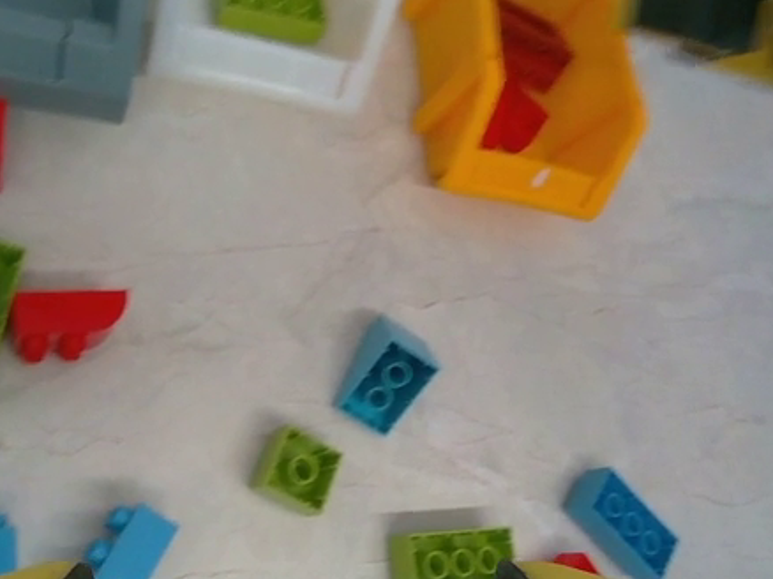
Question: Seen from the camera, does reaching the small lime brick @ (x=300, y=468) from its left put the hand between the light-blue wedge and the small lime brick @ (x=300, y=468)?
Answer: yes

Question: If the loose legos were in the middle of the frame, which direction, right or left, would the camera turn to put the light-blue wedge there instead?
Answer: left

